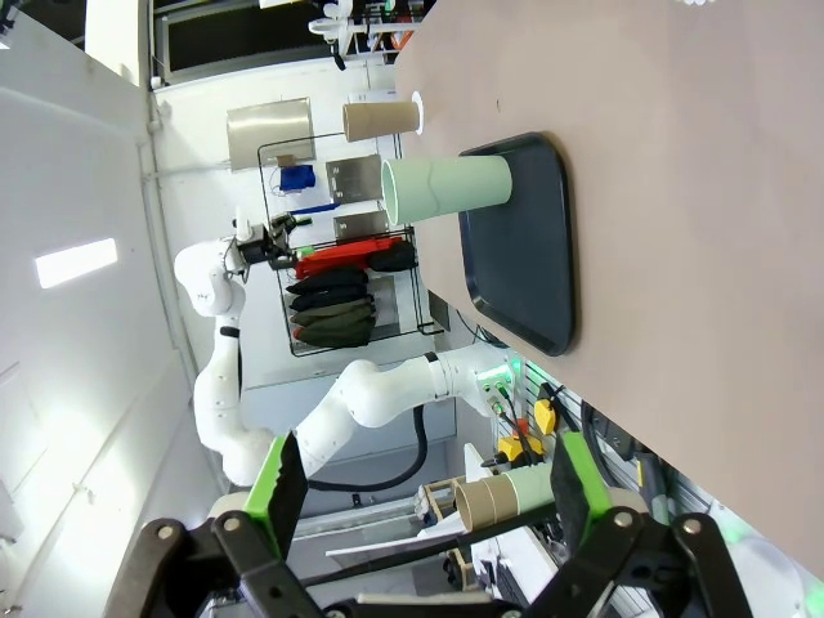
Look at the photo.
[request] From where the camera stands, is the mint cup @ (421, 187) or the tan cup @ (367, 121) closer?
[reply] mint cup
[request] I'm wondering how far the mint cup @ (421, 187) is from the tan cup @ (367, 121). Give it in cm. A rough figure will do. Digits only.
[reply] 45
